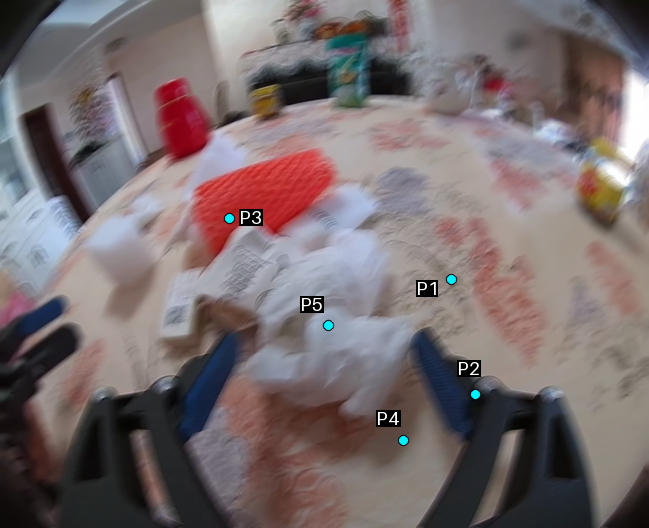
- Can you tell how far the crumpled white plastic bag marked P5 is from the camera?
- 9.6 centimeters
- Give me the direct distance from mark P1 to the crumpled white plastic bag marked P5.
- 11.6 centimeters
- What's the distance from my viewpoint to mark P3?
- 16.8 centimeters
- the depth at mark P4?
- 10.1 centimeters
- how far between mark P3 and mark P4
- 17.8 centimeters
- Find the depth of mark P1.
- 16.8 centimeters
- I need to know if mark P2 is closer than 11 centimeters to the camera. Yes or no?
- yes
